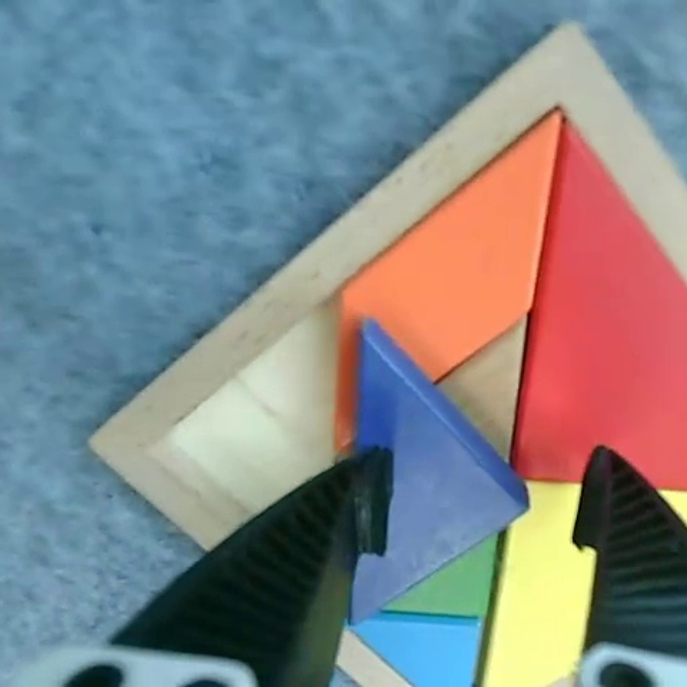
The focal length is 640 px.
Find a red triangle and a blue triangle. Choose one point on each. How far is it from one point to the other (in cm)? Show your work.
Red triangle: at (630, 368), depth ≈ 11.4 cm
Blue triangle: at (430, 650), depth ≈ 14.2 cm
Gap in the image plane ≈ 7.2 cm
Depth gap = 14.2 − 11.4 = 2.8 cm
Straight-line distance = √(gap in the image plane² + depth gap²) = √(7.2² + 2.8²) = 7.7 cm
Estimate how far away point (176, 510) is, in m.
0.131
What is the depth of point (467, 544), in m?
0.115
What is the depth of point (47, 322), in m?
0.123
